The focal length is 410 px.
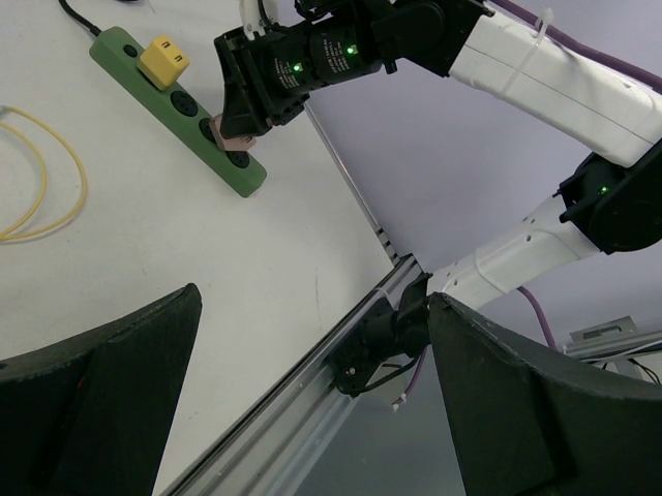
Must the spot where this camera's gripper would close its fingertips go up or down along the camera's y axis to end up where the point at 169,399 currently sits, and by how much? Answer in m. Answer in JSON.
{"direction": "down", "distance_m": 0.027}

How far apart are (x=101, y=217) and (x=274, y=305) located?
0.22 metres

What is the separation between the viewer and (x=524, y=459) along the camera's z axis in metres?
0.08

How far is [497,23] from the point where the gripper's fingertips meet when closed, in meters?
0.29

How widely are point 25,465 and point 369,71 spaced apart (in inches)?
14.62

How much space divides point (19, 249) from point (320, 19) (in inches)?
12.76

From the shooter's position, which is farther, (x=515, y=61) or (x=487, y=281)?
(x=487, y=281)

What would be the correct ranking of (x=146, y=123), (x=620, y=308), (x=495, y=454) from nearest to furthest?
(x=495, y=454) → (x=146, y=123) → (x=620, y=308)

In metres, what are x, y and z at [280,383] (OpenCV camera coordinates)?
(-0.059, 0.163, 0.493)

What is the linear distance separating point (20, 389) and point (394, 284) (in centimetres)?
71.9

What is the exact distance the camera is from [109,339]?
3.65 inches

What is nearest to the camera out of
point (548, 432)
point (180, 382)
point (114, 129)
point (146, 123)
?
point (548, 432)

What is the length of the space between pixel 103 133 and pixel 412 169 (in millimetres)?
544

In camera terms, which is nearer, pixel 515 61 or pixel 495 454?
pixel 495 454

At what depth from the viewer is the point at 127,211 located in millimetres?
419

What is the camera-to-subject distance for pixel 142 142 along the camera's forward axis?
1.532 feet

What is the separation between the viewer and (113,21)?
0.51 metres

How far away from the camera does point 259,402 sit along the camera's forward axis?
1.496 ft

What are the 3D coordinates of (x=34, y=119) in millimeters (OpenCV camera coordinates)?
(-282, -126, 383)

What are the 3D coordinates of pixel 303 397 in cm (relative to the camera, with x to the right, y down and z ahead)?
(-3.2, 18.0, 49.5)

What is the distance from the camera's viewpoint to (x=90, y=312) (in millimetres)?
354

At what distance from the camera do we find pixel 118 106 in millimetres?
462

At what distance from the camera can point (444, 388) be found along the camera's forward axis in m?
0.13

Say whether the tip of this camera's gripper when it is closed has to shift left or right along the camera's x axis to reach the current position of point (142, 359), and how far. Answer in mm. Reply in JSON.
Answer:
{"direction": "left", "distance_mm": 42}

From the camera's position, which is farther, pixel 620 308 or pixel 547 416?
pixel 620 308

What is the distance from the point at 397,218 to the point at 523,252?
1.393 feet

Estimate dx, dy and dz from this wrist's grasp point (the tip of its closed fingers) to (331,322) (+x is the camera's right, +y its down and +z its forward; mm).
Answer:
(9, 87, 439)
